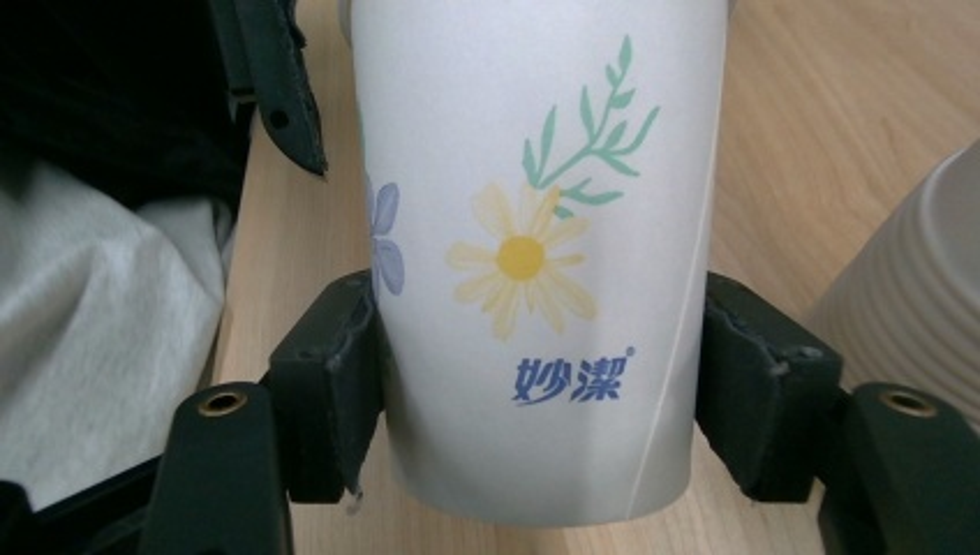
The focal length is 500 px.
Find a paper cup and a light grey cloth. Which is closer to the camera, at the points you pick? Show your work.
Paper cup: at (539, 102), depth ≈ 6.5 cm
Light grey cloth: at (109, 271), depth ≈ 21.4 cm
Compare the depths: 6.5 < 21.4
Closer to the camera: paper cup
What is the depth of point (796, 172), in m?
0.251
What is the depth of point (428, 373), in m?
0.079
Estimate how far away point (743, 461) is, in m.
0.076
